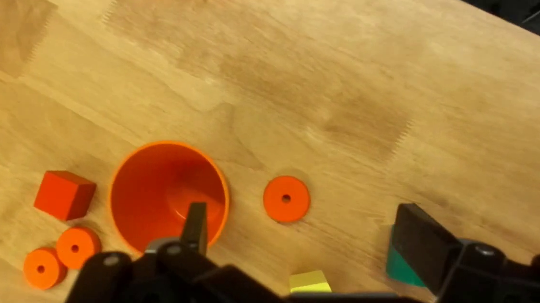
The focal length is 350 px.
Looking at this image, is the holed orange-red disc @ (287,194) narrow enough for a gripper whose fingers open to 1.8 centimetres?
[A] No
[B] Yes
A
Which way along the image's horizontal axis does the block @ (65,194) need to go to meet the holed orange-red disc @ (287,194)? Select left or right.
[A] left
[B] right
B
